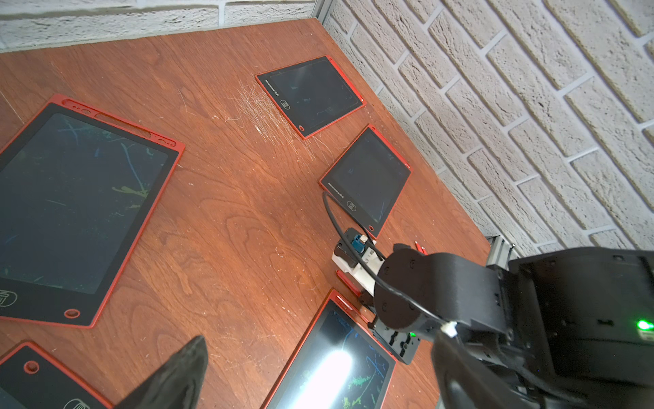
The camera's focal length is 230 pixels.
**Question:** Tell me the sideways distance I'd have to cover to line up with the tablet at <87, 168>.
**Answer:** 270 mm left.

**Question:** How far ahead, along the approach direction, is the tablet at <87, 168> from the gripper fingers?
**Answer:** 192 mm.

